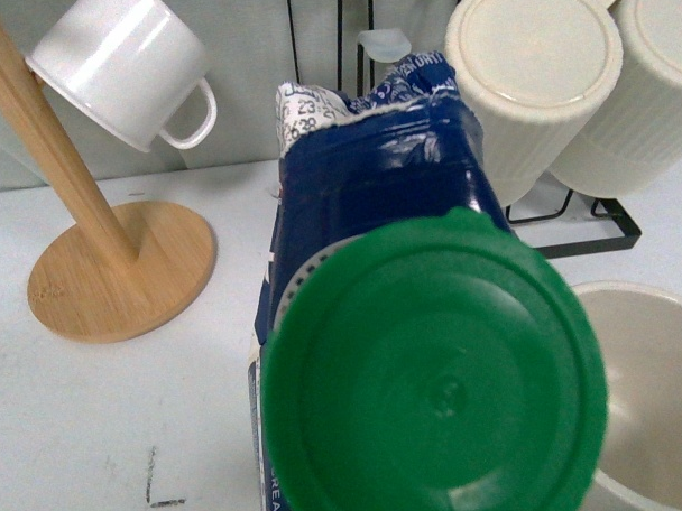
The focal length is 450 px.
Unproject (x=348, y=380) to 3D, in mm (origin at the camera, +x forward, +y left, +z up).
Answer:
(57, -1, -16)

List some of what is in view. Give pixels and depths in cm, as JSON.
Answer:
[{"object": "small white mug", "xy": [121, 58], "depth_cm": 22.3}, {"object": "round green cap", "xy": [430, 378], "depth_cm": 5.8}]

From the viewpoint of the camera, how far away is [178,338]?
28.8 centimetres

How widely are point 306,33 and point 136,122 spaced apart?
0.139 m

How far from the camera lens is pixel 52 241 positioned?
13.15 inches

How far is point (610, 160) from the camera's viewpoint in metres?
0.258

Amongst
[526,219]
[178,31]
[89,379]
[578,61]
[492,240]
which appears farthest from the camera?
[526,219]

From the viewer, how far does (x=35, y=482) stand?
0.750 feet

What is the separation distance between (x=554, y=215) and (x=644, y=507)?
0.246m

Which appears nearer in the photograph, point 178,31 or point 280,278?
point 280,278

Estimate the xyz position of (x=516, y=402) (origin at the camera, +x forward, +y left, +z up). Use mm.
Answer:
(57, -23, -19)

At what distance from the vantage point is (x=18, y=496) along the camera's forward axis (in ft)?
0.735

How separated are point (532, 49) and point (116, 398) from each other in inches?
11.31

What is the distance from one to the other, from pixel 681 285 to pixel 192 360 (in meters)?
0.329

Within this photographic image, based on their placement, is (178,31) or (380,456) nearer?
(380,456)

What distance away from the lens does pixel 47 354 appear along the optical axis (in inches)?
11.18

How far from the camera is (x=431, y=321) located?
5.7cm

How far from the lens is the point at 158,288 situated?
0.301 metres
